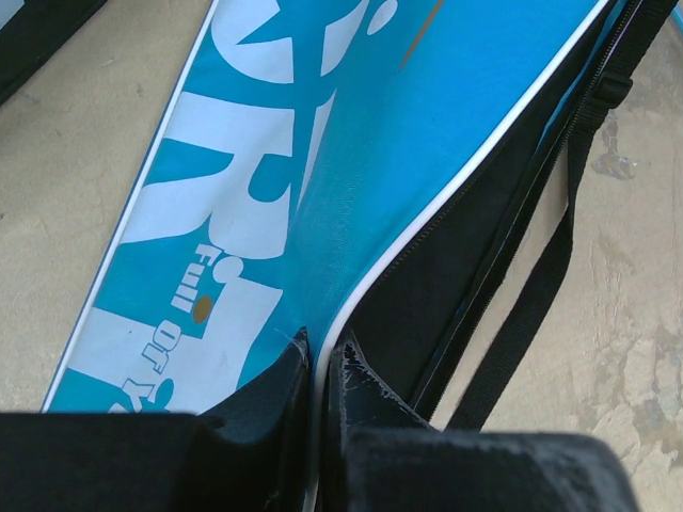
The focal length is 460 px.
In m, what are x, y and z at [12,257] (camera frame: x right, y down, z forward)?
(-0.158, 0.001, 0.222)

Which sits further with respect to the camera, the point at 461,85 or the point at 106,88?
the point at 106,88

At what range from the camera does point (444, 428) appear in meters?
0.252

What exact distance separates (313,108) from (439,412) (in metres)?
0.180

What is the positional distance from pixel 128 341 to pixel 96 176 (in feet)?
0.282

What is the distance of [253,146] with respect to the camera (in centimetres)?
24.4

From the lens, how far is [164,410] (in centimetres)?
21.6

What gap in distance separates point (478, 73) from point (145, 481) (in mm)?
140

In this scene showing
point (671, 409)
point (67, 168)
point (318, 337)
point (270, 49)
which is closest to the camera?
point (318, 337)

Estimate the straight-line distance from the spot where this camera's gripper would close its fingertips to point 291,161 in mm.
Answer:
123

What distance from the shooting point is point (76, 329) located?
0.724 feet

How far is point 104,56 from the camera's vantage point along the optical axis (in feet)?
0.811

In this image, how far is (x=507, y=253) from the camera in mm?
269

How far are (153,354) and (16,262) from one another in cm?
7.9

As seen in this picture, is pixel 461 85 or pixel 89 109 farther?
pixel 89 109

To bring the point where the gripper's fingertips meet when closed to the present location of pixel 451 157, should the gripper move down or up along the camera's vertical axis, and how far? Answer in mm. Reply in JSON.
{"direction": "up", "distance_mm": 55}

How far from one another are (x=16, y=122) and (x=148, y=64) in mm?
72

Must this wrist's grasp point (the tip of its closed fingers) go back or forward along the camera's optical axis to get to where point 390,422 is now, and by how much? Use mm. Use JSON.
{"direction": "back", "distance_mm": 70}

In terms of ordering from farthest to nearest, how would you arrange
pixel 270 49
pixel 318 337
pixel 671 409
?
pixel 671 409 > pixel 270 49 > pixel 318 337

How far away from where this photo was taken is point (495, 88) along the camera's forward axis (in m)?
0.134

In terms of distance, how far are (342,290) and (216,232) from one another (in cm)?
13.2

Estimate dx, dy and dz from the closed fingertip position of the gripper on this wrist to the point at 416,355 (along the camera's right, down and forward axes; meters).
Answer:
(0.046, 0.029, 0.107)

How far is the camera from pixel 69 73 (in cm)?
24.2

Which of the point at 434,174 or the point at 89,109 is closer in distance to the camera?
the point at 434,174

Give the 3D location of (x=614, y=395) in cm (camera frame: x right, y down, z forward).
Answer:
(17.0, 8.7, 27.8)

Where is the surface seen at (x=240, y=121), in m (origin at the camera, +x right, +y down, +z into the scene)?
(-0.054, -0.072, 0.247)

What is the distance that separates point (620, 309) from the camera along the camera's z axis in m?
0.289
